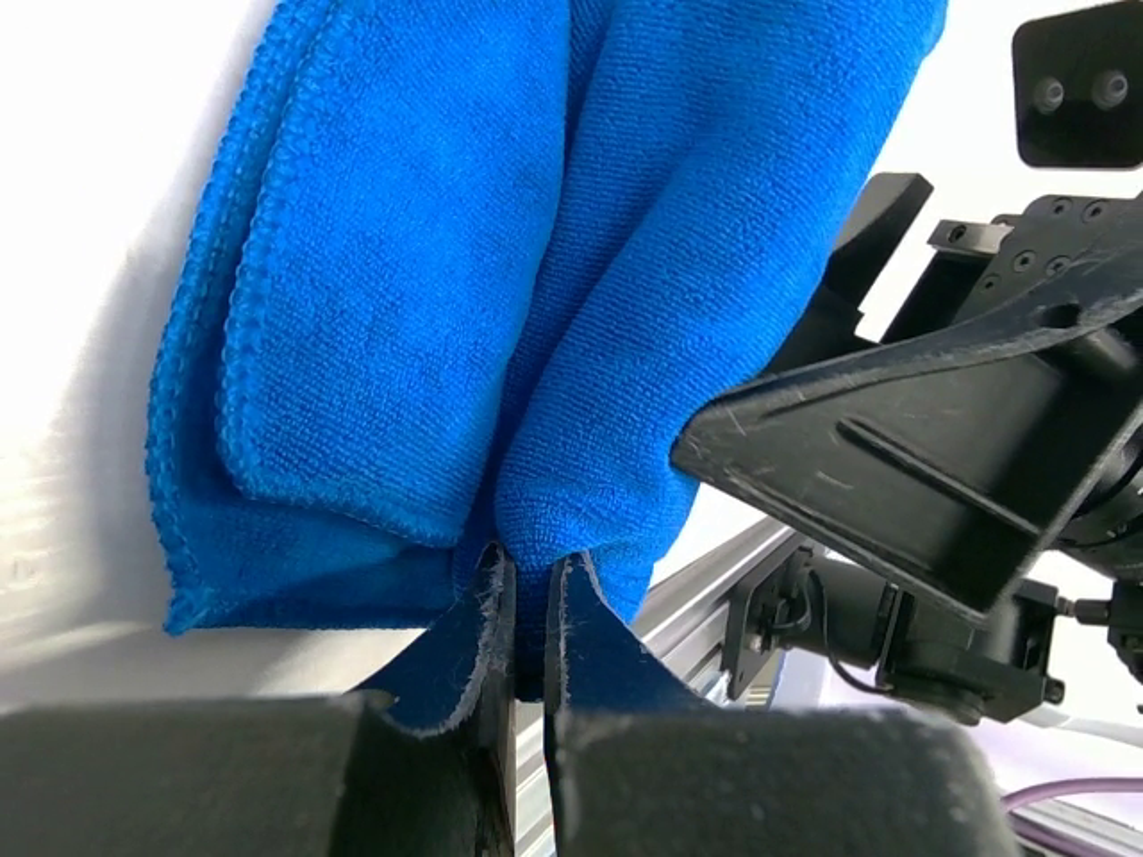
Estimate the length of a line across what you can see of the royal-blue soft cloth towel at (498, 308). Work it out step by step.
True size ≈ 10.0 cm
Opposite edges: (184, 270), (780, 342)
Size in the image = √((780 − 184)² + (342 − 270)²) = 600 px
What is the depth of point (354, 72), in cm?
10.8
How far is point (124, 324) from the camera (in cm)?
10.0
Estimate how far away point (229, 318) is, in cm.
10.4
